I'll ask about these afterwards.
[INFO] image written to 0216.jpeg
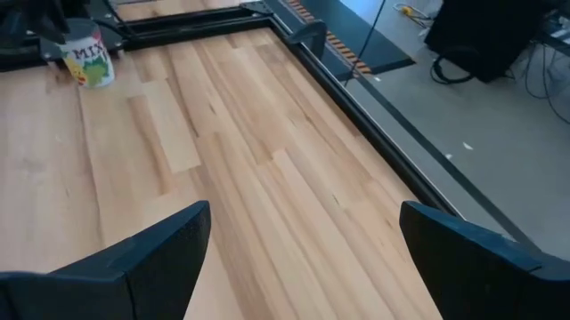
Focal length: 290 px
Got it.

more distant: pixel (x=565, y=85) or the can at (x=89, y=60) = Pixel (x=565, y=85)
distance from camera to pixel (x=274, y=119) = 470 mm
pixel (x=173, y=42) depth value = 570 mm
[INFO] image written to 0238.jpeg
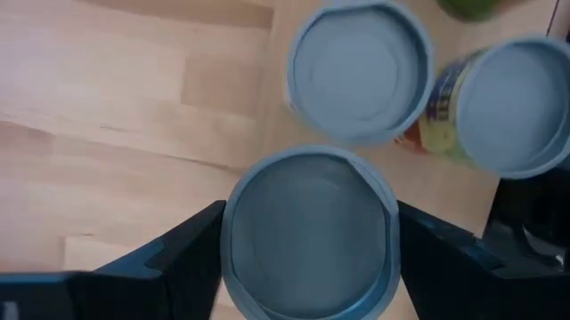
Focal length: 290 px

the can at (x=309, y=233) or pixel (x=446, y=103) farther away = Pixel (x=446, y=103)
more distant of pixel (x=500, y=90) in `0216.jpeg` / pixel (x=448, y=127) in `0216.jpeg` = Pixel (x=500, y=90) in `0216.jpeg`
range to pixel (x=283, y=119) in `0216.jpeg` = 472 mm
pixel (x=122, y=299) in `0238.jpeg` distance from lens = 45 mm
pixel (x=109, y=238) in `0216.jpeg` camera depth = 328 mm
